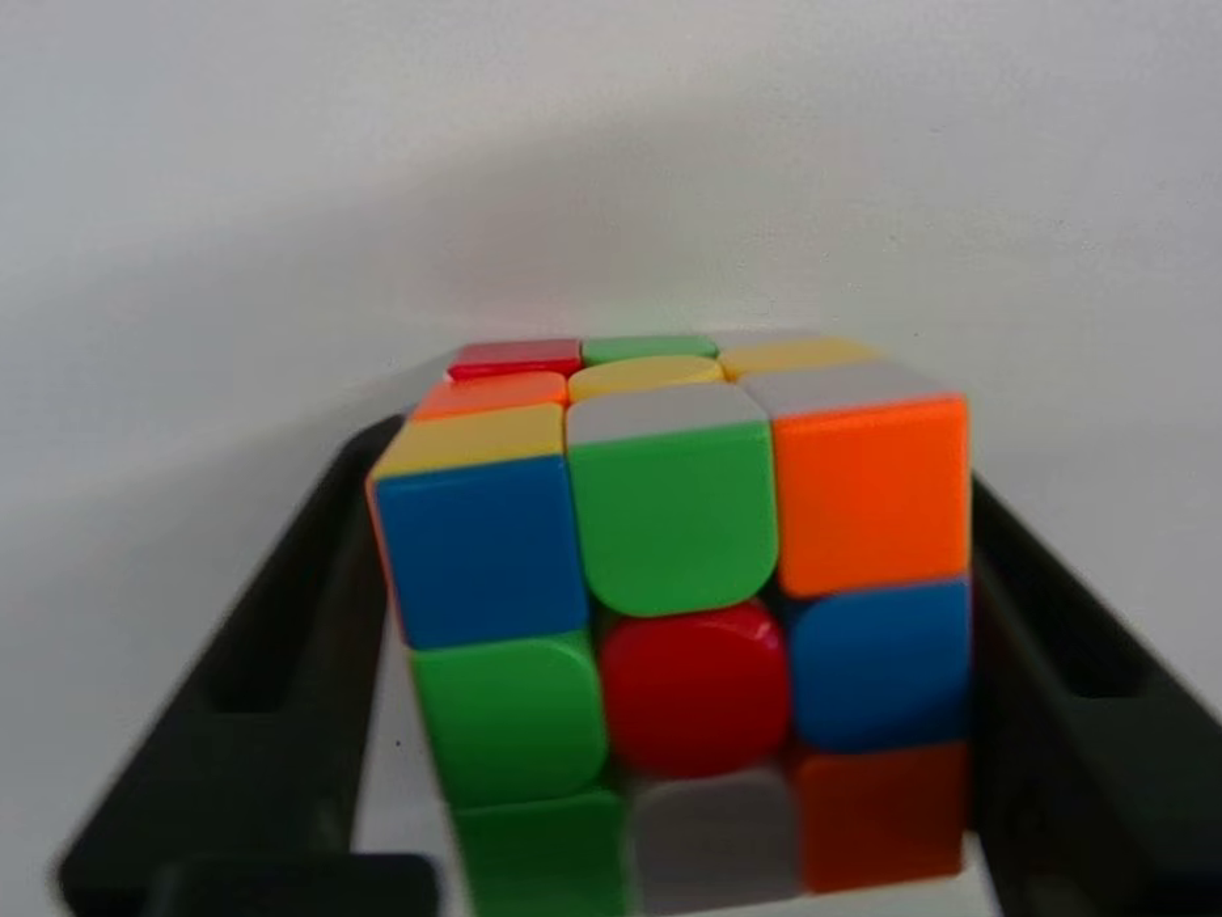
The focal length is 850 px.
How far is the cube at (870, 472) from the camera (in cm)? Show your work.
True size ≈ 1.7 cm
Edge pixels: (777, 486), (967, 459)
Apparent size = √((967 - 777)² + (486 - 459)²) = 192 px
Depth = focal length × true size / apparent size = 850 × 1.7 / 192 = 7.5 cm
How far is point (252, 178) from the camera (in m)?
0.124
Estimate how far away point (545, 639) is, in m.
0.080
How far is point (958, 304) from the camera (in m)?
0.132
